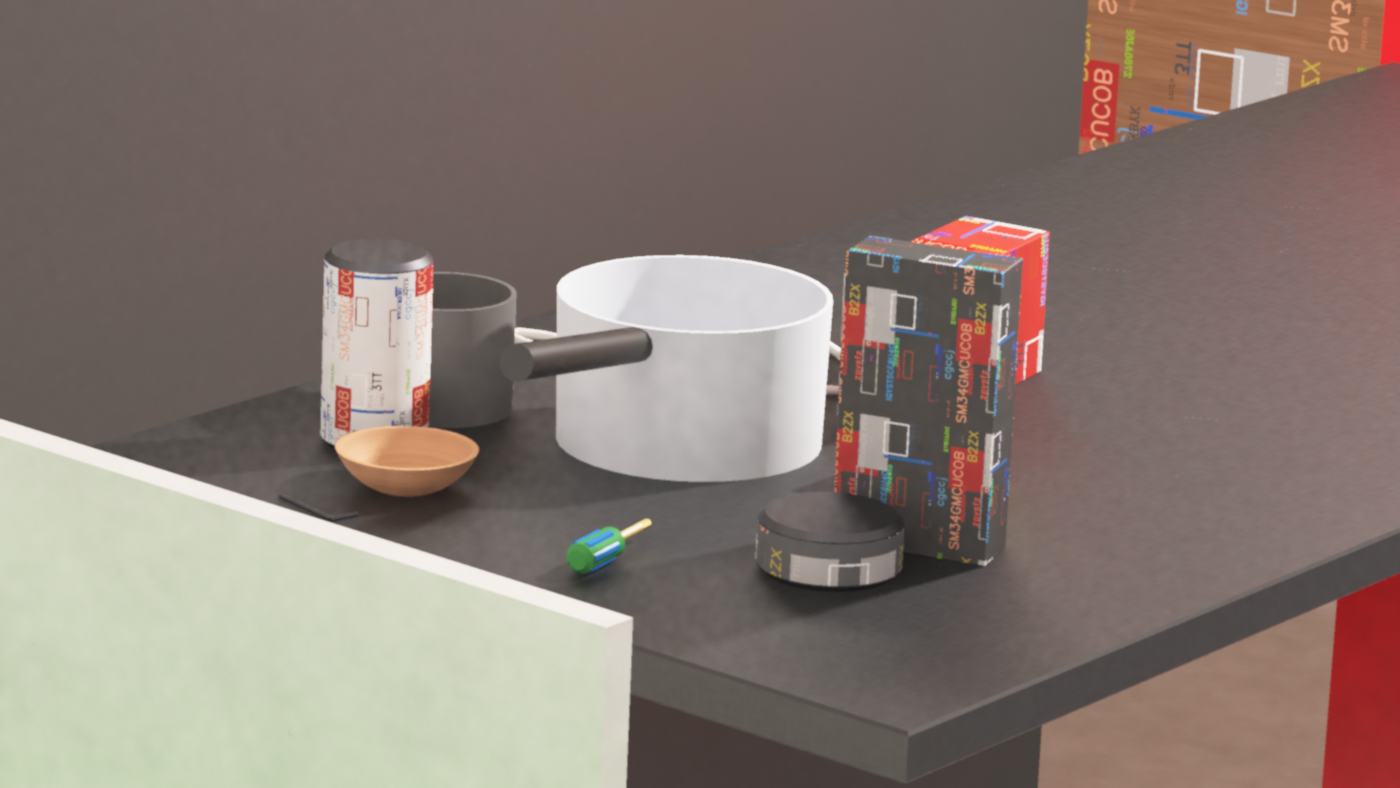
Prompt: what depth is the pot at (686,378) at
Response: About 3.31 m

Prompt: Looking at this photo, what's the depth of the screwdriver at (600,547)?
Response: About 3.16 m

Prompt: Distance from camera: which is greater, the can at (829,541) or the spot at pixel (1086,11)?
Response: The spot at pixel (1086,11)

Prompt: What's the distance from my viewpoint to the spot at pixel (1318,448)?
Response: About 3.45 m

